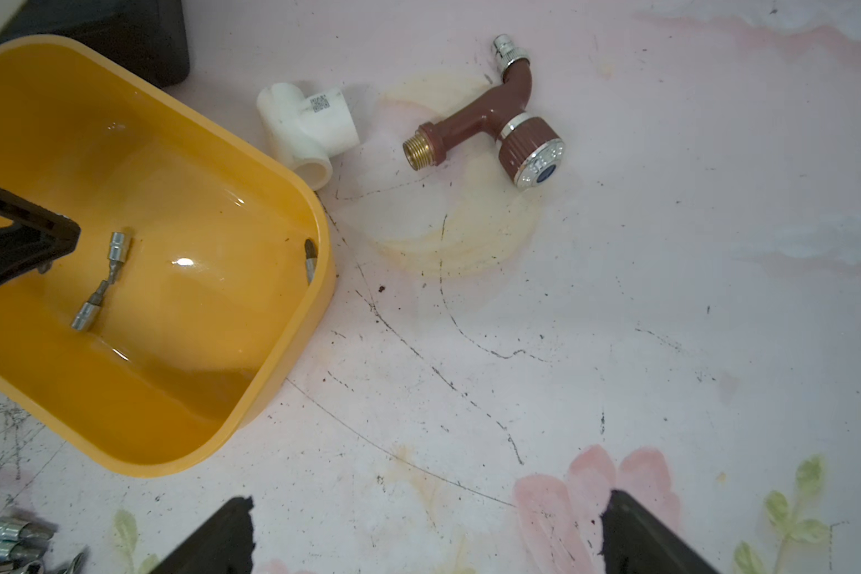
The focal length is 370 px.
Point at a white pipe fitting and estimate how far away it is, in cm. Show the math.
Pixel: (309, 125)
Edges: (271, 146), (350, 116)
Size in pixels = sqrt((350 - 271)^2 + (146 - 116)^2) = 85 px
True size ≈ 5.5 cm
Depth = focal length * true size / size in pixels = 370 * 5.5 / 85 = 23.9 cm
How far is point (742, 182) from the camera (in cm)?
26.9
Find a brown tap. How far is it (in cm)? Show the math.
Pixel: (530, 143)
Edges: (465, 106), (547, 178)
Size in pixels = sqrt((547 - 465)^2 + (178 - 106)^2) = 109 px
True size ≈ 7.3 cm
Depth = focal length * true size / size in pixels = 370 * 7.3 / 109 = 24.8 cm
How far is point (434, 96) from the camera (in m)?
0.284
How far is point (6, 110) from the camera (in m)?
0.233
